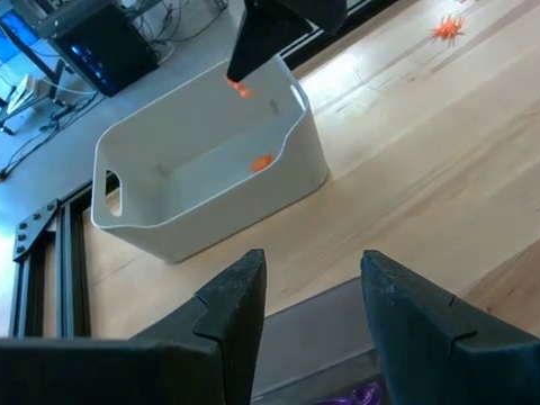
### In three-dimensional space, how far apart are pixel (44,197) and pixel (127,79)? Measure in metres.
approx 1.07 m

### how far away is pixel (527,214) from the camera in this shot
Measure in metres.
That's 0.23 m.

### between pixel (44,197) and pixel (498,133) which is further from camera
That's pixel (44,197).

### Pixel (123,53) and pixel (498,133): distance? Measure in metres.
My estimate is 2.87 m.

### Say the depth of pixel (123,53). Measure in metres.
I'd say 2.66 m.

